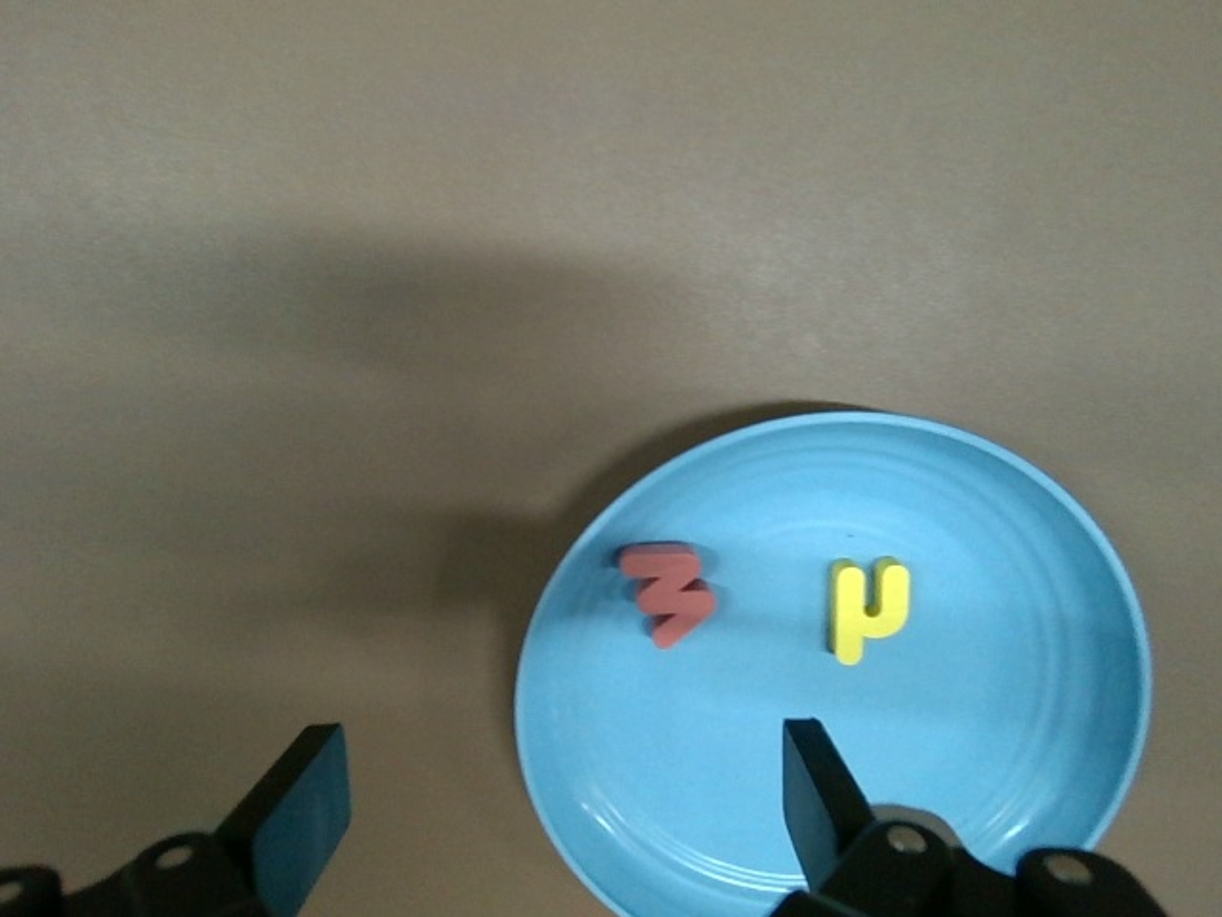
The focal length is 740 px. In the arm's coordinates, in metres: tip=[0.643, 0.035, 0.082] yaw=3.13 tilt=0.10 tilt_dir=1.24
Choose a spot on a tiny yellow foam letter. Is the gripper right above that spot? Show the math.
Tiny yellow foam letter: at (854, 621)
Spot straight below the gripper: (586, 602)
Offset right in the picture ~ 0.085 m
Offset up in the picture ~ -0.007 m
Picture right, in the arm's axes = (cos(yaw), sin(yaw)) = (cos(3.13), sin(3.13)) = (-1.000, 0.012)
Picture up, in the arm's axes = (-sin(yaw), cos(yaw)) = (-0.012, -1.000)
Move = offset right * picture right + offset up * picture up = 0.085 * (-1.000, 0.012) + (-0.007) * (-0.012, -1.000) = (-0.085, 0.008) m
Goal = tip + move = (0.643, 0.035) + (-0.085, 0.008) = (0.558, 0.043) m
Distance to move = sqrt((-0.085)**2 + 0.008**2) = 0.085 m
Lined up (within 0.02 m)? 0.085 >= 0.02, so no
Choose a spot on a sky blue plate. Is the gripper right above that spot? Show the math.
Sky blue plate: at (995, 717)
Spot straight below the gripper: (586, 602)
Offset right in the picture ~ 0.138 m
Offset up in the picture ~ -0.044 m
Picture right, in the arm's axes = (cos(yaw), sin(yaw)) = (cos(3.13), sin(3.13)) = (-1.000, 0.012)
Picture up, in the arm's axes = (-sin(yaw), cos(yaw)) = (-0.012, -1.000)
Move = offset right * picture right + offset up * picture up = 0.138 * (-1.000, 0.012) + (-0.044) * (-0.012, -1.000) = (-0.137, 0.046) m
Goal = tip + move = (0.643, 0.035) + (-0.137, 0.046) = (0.506, 0.081) m
Distance to move = sqrt((-0.137)**2 + 0.046**2) = 0.145 m
Lined up (within 0.02 m)? 0.145 >= 0.02, so no
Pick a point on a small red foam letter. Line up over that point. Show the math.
Small red foam letter: at (673, 593)
Spot straight below the gripper: (586, 602)
Offset right in the picture ~ 0.028 m
Offset up in the picture ~ 0.002 m
Picture right, in the arm's axes = (cos(yaw), sin(yaw)) = (cos(3.13), sin(3.13)) = (-1.000, 0.012)
Picture up, in the arm's axes = (-sin(yaw), cos(yaw)) = (-0.012, -1.000)
Move = offset right * picture right + offset up * picture up = 0.028 * (-1.000, 0.012) + 0.002 * (-0.012, -1.000) = (-0.028, -0.002) m
Goal = tip + move = (0.643, 0.035) + (-0.028, -0.002) = (0.615, 0.033) m
Distance to move = sqrt((-0.028)**2 + (-0.002)**2) = 0.028 m
Lined up already (within 0.02 m)? 0.028 >= 0.02, so no
